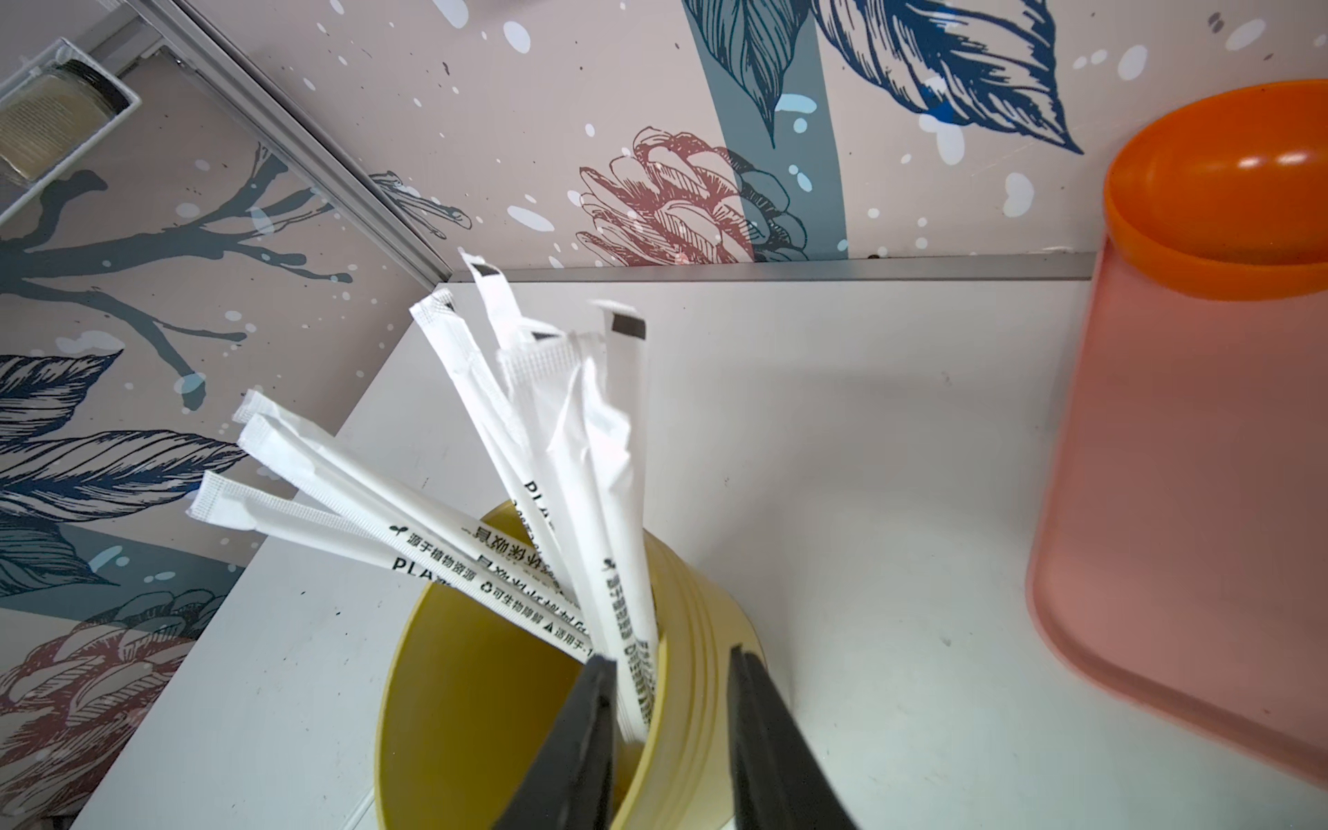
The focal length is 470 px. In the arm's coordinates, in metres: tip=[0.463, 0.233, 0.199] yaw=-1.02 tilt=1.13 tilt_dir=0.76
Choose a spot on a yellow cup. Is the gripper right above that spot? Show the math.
Yellow cup: pixel (477, 681)
Spot straight below the gripper: (821, 733)
Error right in the image: about -0.118 m
Error up in the image: about 0.012 m
Image right, in the arm's axes = (cos(yaw), sin(yaw)) = (cos(-1.02), sin(-1.02)) = (0.523, -0.852)
Image up, in the arm's axes = (-sin(yaw), cos(yaw)) = (0.852, 0.523)
Move = error right * image right + error up * image up = -0.118 * (0.523, -0.852) + 0.012 * (0.852, 0.523) = (-0.051, 0.107) m
New position = tip + move = (0.463, 0.233) + (-0.051, 0.107) = (0.412, 0.340) m
Length of the move = sqrt((-0.051)^2 + 0.107^2) = 0.119 m
Lined up (within 0.02 m)? 0.119 >= 0.02, so no
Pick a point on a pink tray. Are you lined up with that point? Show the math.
Pink tray: pixel (1178, 572)
Spot straight below the gripper: (821, 733)
Error right in the image: about 0.163 m
Error up in the image: about 0.052 m
Image right, in the arm's axes = (cos(yaw), sin(yaw)) = (cos(-1.02), sin(-1.02)) = (0.523, -0.852)
Image up, in the arm's axes = (-sin(yaw), cos(yaw)) = (0.852, 0.523)
Move = error right * image right + error up * image up = 0.163 * (0.523, -0.852) + 0.052 * (0.852, 0.523) = (0.130, -0.112) m
New position = tip + move = (0.463, 0.233) + (0.130, -0.112) = (0.593, 0.121) m
Length of the move = sqrt(0.130^2 + (-0.112)^2) = 0.172 m
Lined up (within 0.02 m)? 0.172 >= 0.02, so no
